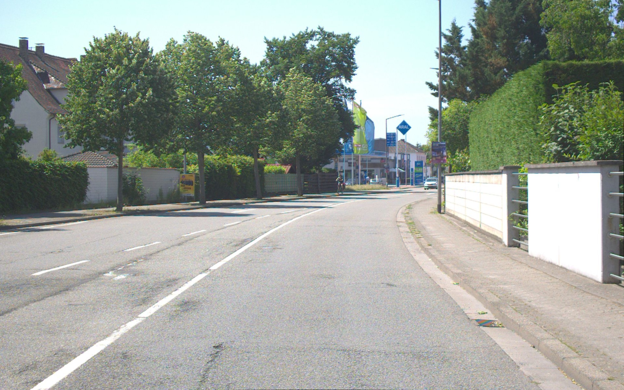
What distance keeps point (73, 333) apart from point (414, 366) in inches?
141

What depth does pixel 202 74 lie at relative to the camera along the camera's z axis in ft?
180

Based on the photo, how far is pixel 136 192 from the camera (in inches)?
2187

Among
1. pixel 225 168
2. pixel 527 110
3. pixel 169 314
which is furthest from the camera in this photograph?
pixel 225 168

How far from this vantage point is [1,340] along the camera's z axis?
10.3m

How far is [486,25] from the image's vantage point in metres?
75.8

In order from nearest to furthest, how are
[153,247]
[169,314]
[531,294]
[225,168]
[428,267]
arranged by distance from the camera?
[169,314]
[531,294]
[428,267]
[153,247]
[225,168]

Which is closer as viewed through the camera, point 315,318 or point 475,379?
point 475,379

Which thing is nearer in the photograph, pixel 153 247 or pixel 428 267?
pixel 428 267

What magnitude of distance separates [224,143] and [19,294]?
4550 cm

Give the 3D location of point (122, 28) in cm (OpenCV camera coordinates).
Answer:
(-752, -646, 4467)

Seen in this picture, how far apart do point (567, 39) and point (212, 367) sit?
4561cm

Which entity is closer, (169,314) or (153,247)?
(169,314)

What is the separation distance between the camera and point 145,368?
8.83 metres

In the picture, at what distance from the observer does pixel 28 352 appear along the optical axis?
31.1ft

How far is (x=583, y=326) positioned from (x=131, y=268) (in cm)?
909

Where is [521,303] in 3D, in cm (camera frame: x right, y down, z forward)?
(243, 128, 1275)

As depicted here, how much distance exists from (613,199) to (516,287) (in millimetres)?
1697

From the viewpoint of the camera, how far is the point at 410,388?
8.05 m

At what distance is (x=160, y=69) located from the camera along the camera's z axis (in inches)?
1730

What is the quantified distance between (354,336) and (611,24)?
44373 mm

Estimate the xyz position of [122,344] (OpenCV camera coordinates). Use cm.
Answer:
(-168, 137, 1001)

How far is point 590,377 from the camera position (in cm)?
823
